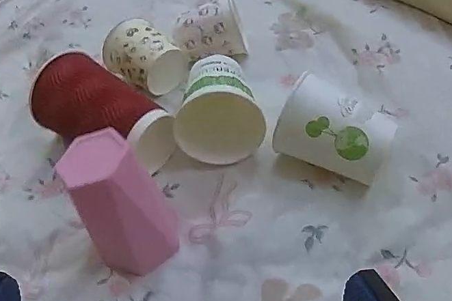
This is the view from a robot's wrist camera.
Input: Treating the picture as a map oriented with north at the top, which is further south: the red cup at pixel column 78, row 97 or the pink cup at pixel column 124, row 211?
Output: the pink cup
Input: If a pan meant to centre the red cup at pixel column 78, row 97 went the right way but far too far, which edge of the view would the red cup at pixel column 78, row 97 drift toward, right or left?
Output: right
